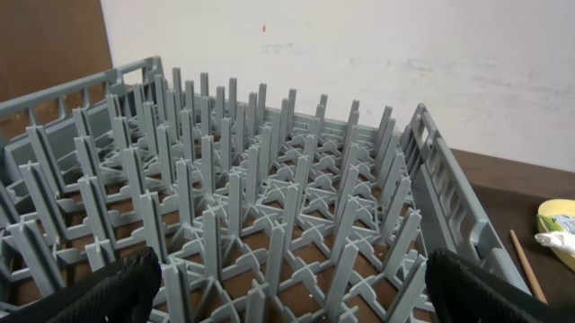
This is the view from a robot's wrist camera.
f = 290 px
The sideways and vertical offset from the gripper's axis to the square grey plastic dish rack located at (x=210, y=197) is 3.7 inches to the left and 4.6 inches down.
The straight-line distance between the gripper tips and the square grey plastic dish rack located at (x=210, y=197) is 10.5 inches.
